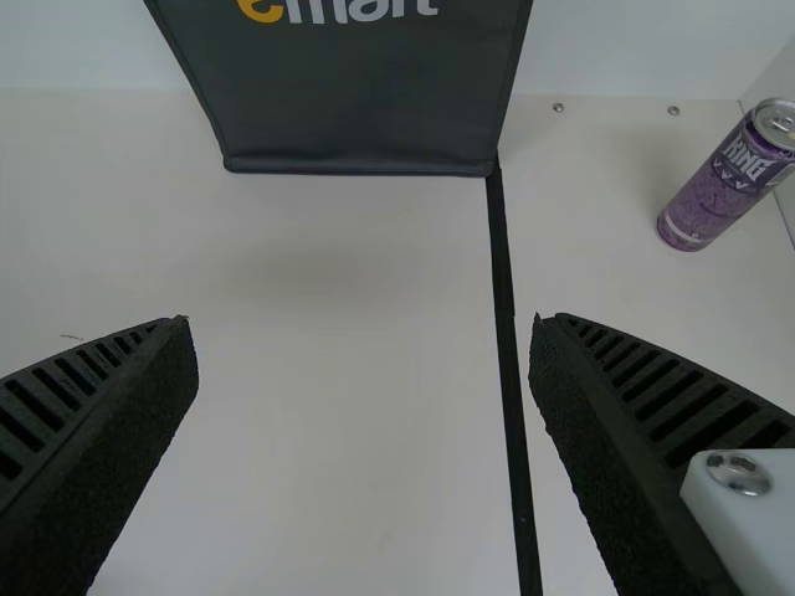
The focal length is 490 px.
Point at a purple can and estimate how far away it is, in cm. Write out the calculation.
Pixel: (727, 178)
Edges: (710, 155), (760, 198)
Size in pixels = sqrt((760 - 710)^2 + (198 - 155)^2) = 66 px
Actual size ≈ 5.4 cm
Distance = focal length * actual size / size in pixels = 490 * 5.4 / 66 = 40.1 cm
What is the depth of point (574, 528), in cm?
39.0
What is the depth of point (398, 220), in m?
0.514
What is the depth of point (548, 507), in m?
0.396
